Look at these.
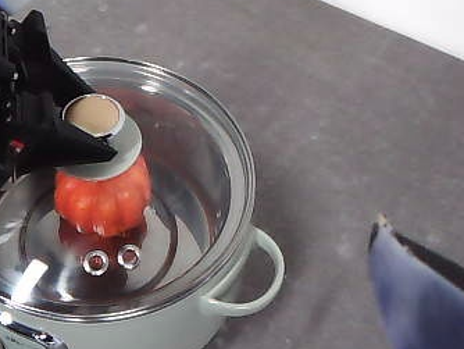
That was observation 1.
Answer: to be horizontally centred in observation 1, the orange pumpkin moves right.
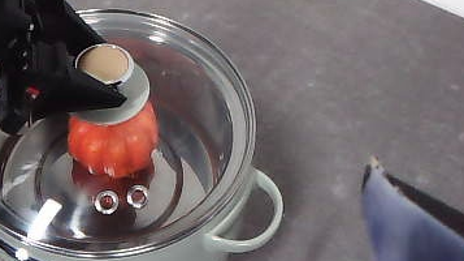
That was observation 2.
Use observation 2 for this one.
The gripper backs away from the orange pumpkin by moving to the right.
